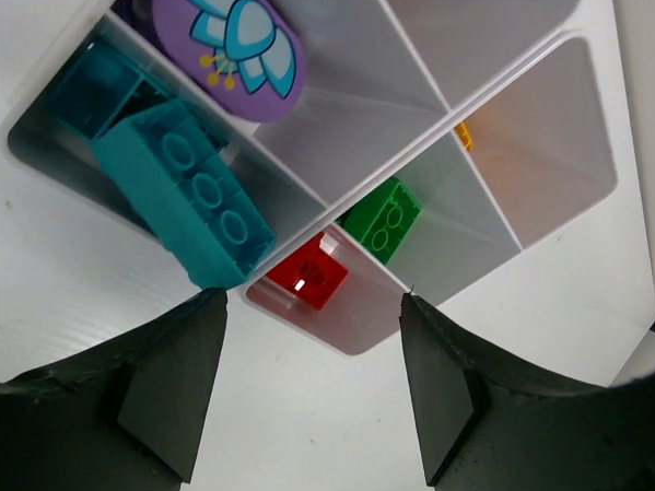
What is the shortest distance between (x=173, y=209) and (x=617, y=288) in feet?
2.298

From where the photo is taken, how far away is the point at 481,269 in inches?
8.63

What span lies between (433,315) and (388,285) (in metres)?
0.117

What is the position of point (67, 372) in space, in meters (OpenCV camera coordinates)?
(-0.047, 0.023, 0.076)

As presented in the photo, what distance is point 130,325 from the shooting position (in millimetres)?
233

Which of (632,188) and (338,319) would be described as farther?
(632,188)

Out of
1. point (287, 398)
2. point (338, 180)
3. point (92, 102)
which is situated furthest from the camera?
point (287, 398)

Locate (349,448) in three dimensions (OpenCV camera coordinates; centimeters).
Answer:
(2.0, 18.9, 39.5)

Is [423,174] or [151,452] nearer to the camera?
[151,452]

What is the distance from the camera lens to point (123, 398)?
0.077 m

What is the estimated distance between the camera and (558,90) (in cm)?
17.0

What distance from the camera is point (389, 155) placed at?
0.157 m

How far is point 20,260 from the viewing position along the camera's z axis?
19.2cm

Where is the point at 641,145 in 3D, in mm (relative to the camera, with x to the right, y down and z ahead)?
(361, -115, 491)

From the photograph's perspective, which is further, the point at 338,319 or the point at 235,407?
the point at 235,407

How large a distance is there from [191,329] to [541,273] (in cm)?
46.1

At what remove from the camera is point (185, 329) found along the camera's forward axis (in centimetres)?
11.0

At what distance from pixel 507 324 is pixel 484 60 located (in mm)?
395

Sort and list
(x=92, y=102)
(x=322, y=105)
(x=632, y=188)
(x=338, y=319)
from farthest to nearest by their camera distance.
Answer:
(x=632, y=188) > (x=338, y=319) > (x=322, y=105) > (x=92, y=102)

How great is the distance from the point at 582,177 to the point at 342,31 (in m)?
0.137

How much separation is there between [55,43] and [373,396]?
0.340 meters

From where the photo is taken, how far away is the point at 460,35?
162 millimetres

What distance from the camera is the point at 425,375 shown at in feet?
0.358
